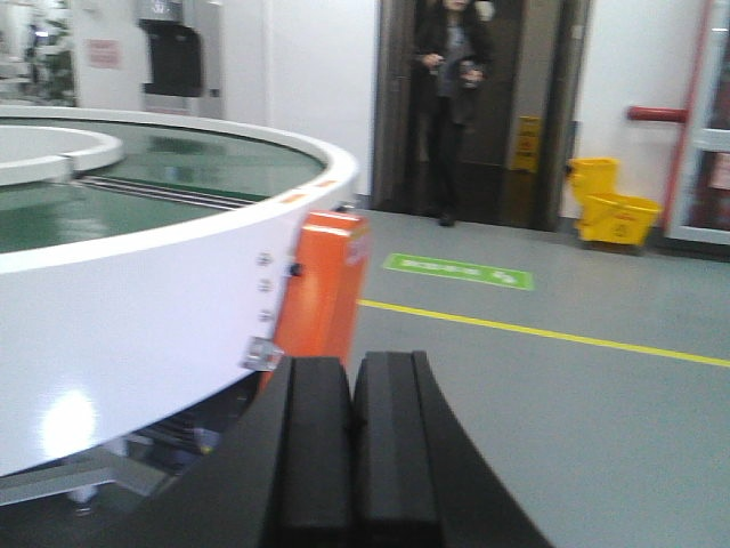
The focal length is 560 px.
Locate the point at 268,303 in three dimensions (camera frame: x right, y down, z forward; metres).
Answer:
(-0.128, 0.080, 0.828)

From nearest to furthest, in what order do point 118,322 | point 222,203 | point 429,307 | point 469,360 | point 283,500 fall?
point 283,500
point 118,322
point 222,203
point 469,360
point 429,307

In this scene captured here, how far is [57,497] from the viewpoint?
1355 mm

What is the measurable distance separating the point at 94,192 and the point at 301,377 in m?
1.063

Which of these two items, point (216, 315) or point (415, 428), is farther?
point (216, 315)

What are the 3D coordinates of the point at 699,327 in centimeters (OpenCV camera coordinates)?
(155.8, 35.5, 258.2)

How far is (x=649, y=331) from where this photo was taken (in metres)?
2.503

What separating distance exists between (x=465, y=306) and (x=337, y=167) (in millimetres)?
1610

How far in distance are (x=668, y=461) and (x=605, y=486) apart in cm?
26.6

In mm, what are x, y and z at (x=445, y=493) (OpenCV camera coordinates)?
(13, 35, 80)

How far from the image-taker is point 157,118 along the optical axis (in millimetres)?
1981

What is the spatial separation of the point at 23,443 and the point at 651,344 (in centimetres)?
240.5

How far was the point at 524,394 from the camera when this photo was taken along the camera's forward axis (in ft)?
6.441

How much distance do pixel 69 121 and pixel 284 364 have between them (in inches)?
82.76

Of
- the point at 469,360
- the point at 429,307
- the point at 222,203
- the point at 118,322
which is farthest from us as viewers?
the point at 429,307

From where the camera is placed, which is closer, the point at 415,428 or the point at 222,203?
the point at 415,428

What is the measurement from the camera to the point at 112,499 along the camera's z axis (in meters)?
1.366

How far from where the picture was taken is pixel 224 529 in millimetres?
73

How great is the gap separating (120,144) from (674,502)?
5.474 ft

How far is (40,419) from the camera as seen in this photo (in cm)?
60.6

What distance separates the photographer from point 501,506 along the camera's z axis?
0.257 ft

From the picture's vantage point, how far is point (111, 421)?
0.664 m

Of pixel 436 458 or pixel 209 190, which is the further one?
pixel 209 190
